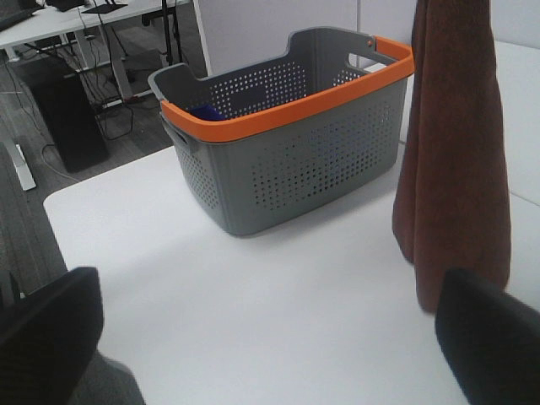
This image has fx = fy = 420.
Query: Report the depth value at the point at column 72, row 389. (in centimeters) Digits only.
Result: 10.5
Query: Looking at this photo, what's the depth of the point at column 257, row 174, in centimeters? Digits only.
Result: 46.6
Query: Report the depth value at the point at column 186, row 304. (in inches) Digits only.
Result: 18.3
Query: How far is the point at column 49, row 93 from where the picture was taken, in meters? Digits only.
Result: 1.948
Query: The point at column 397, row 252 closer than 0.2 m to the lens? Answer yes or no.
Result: no
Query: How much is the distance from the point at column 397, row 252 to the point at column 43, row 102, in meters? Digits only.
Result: 1.954
